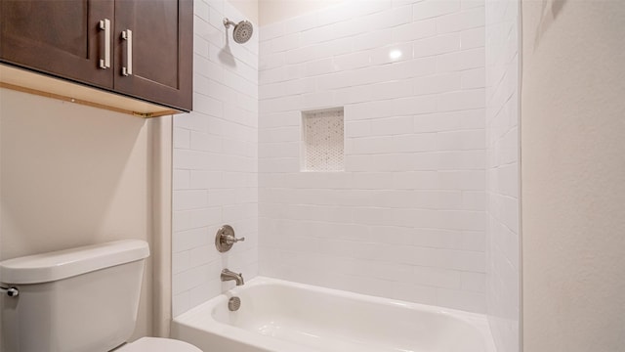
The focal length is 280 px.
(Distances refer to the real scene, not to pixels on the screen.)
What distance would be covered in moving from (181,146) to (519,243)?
4.96 feet

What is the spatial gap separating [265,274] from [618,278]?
6.38 ft

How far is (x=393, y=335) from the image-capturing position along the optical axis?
1.66 metres

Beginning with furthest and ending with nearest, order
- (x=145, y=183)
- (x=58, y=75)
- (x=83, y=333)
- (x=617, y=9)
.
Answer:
1. (x=145, y=183)
2. (x=83, y=333)
3. (x=58, y=75)
4. (x=617, y=9)

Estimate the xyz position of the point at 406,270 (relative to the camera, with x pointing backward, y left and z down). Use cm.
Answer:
(-170, -57, 57)

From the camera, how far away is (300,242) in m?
1.99

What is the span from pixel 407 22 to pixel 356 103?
55 cm

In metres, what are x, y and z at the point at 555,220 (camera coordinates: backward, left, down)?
(-0.59, -0.51, 0.09)

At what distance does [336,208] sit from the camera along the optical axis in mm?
1881

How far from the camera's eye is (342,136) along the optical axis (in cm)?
193

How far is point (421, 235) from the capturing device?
65.7 inches

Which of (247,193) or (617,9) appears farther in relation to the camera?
(247,193)

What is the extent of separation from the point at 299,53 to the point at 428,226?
1434 millimetres

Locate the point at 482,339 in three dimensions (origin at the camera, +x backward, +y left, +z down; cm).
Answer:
(-135, -81, 78)

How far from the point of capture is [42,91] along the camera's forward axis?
100 centimetres

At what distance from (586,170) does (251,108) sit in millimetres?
1883

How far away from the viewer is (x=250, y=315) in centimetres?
187

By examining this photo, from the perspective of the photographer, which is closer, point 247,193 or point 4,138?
point 4,138

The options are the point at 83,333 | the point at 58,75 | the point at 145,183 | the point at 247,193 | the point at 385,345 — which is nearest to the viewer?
the point at 58,75

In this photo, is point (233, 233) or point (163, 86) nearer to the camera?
point (163, 86)

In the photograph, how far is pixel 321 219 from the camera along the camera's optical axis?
1921 mm

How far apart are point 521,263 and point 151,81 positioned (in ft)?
4.49

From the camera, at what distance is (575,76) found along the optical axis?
0.51 m
